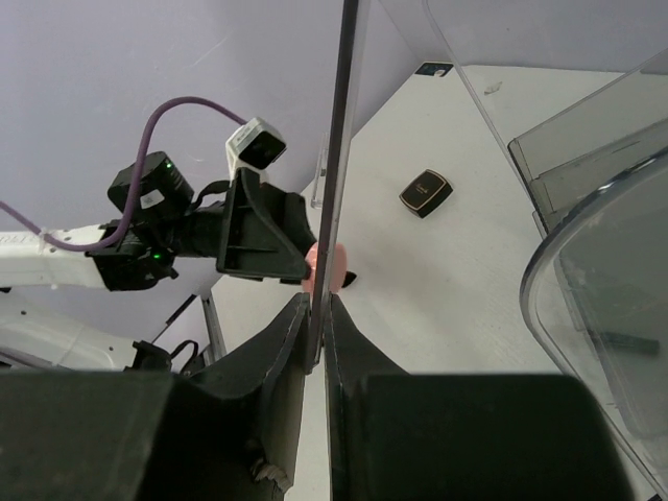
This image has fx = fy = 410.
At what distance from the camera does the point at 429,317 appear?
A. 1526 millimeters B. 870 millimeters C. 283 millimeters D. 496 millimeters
D
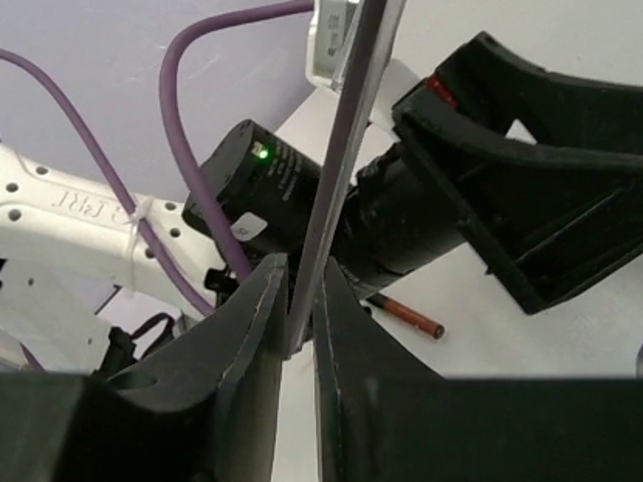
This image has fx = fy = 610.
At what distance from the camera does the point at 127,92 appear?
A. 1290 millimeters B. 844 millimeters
B
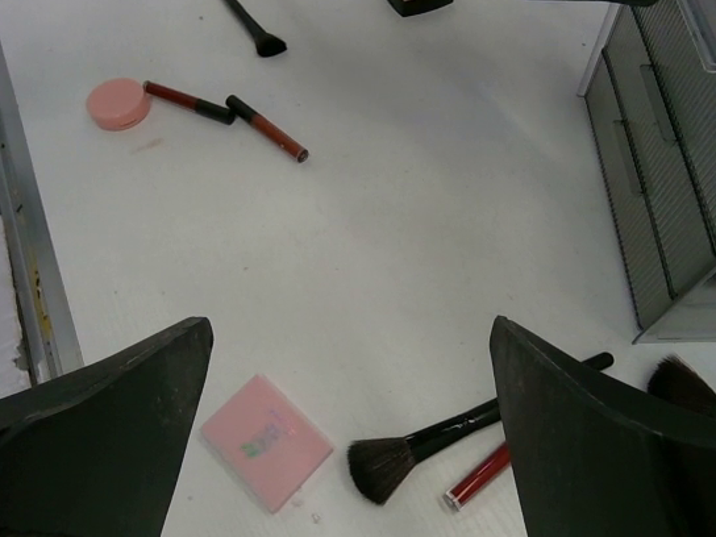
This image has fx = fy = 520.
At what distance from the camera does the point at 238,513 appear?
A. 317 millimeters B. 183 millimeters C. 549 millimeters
A
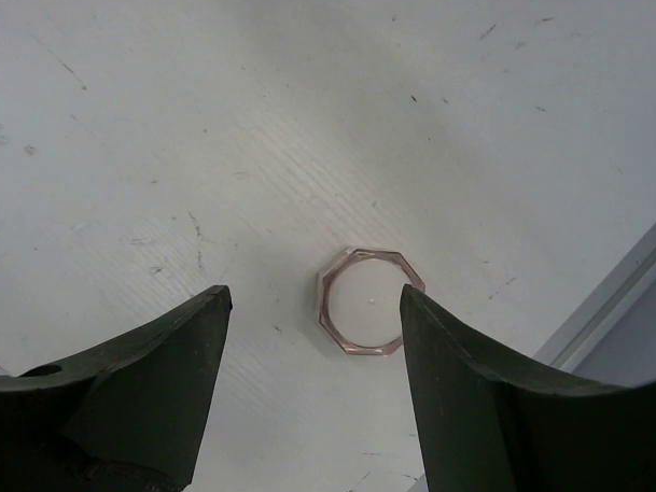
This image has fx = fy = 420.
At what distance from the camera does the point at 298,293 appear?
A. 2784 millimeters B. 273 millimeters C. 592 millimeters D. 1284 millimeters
B
